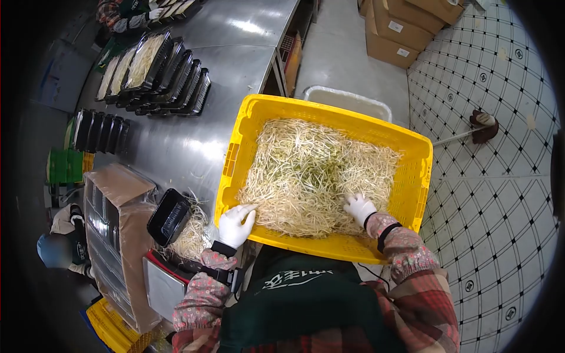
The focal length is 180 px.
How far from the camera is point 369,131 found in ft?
1.695

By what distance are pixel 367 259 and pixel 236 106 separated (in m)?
0.624

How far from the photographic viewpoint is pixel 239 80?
563 mm

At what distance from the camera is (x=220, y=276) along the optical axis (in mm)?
366

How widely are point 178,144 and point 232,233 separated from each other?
402 mm

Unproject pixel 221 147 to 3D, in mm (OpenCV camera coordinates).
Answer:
(-223, -89, 560)

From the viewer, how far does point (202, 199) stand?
0.554m

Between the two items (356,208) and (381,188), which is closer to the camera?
(356,208)

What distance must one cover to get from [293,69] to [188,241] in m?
1.084

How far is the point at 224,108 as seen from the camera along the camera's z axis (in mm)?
566

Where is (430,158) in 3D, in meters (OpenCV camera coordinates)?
(0.421, -0.048, 0.418)

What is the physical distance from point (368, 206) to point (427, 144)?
0.901 ft

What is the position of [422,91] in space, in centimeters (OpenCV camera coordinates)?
(110.2, -69.3, 108.5)

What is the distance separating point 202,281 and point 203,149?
41.6cm

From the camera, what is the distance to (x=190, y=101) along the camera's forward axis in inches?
19.80

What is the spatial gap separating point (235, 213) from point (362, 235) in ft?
1.597

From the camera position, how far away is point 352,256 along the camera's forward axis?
1.401 feet

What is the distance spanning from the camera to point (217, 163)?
1.832ft

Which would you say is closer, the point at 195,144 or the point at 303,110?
the point at 303,110

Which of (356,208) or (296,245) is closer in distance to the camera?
(296,245)

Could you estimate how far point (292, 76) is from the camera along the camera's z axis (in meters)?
1.028
